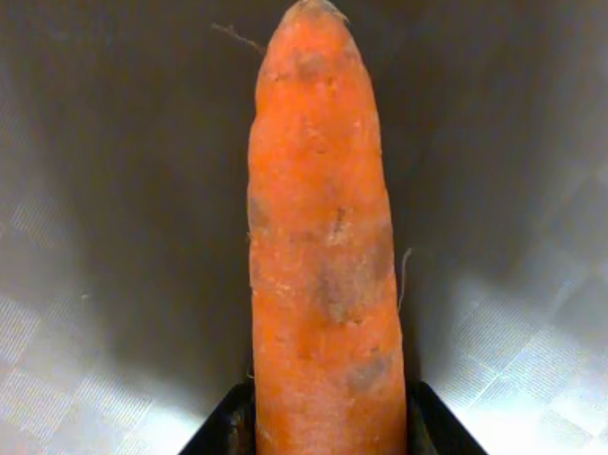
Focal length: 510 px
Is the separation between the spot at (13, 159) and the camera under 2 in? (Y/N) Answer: N
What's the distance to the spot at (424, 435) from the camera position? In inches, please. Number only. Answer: 2.9
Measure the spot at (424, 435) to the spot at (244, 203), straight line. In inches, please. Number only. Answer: 1.8
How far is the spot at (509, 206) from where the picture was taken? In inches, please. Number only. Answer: 3.2
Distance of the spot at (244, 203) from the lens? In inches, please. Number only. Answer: 3.3
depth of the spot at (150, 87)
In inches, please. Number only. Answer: 3.1
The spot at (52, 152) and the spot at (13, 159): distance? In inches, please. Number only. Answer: 0.3
